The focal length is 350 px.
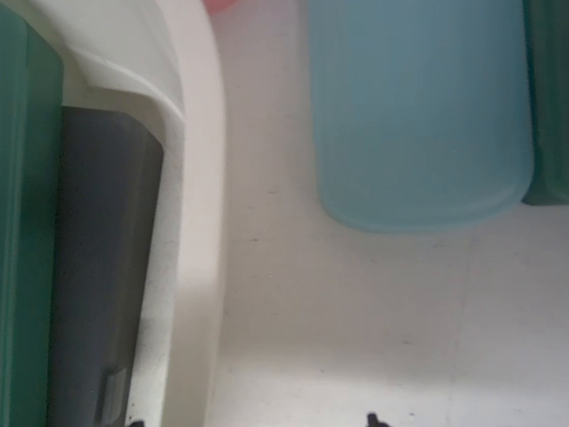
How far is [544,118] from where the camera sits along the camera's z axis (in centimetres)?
13.2

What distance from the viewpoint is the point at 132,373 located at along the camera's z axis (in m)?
0.14

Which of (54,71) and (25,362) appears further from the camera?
(54,71)

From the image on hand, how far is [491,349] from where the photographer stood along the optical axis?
0.14m

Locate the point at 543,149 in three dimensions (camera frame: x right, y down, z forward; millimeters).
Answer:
(88, -20, 130)

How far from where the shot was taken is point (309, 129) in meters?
0.15

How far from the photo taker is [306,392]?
0.14m

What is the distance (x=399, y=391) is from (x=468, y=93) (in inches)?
4.23

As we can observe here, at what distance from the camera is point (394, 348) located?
0.14 m

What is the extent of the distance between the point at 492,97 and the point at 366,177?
0.05 meters

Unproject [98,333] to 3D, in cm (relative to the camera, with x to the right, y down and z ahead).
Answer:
(-6.9, 4.2, 11.8)

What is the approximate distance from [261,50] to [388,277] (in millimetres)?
104

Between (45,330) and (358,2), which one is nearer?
(45,330)

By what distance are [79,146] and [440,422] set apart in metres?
0.17

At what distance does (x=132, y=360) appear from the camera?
136mm

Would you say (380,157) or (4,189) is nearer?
(4,189)

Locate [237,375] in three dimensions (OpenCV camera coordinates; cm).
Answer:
(-2.0, 6.3, 13.8)

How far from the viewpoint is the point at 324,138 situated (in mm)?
138

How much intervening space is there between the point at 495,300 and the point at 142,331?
144 millimetres

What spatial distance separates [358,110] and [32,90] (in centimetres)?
11.5

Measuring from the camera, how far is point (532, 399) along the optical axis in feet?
0.44
